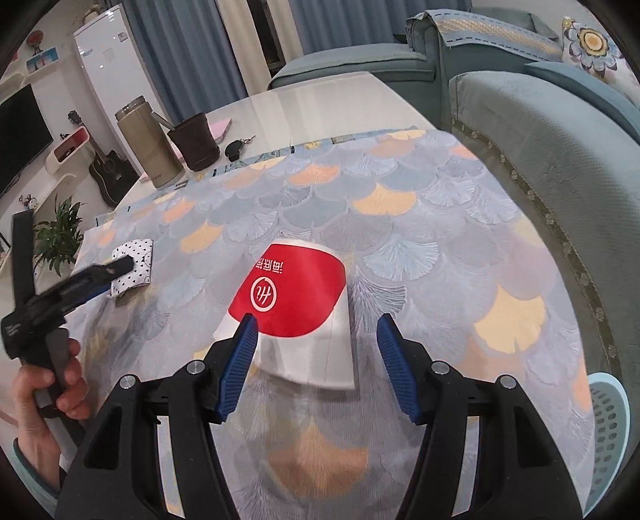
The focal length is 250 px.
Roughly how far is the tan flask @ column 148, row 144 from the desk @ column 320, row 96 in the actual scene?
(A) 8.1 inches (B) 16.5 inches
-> B
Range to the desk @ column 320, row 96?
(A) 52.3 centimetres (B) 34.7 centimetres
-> A
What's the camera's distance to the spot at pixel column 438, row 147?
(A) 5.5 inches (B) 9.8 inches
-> B
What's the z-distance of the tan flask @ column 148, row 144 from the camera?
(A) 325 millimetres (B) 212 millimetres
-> A
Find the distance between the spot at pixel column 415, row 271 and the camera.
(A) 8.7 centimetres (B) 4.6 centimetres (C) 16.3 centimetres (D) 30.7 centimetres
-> C
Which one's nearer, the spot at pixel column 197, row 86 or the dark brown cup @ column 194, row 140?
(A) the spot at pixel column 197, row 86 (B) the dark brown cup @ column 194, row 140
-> B
